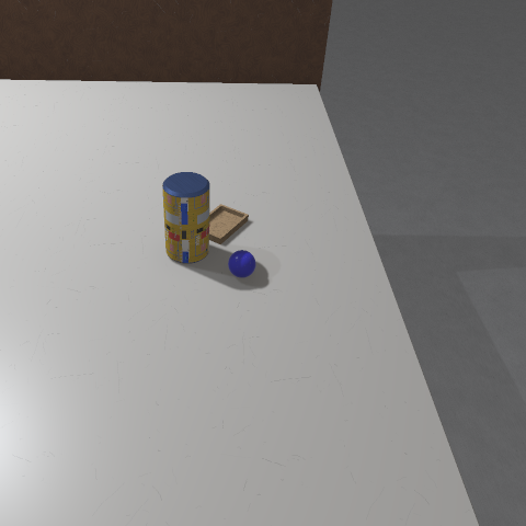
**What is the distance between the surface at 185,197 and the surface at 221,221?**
16.5 centimeters

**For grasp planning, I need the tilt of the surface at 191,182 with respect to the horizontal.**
0 deg

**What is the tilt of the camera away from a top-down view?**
51 deg

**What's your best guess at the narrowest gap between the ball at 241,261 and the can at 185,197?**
4.3 centimeters

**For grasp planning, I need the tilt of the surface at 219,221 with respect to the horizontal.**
0 deg

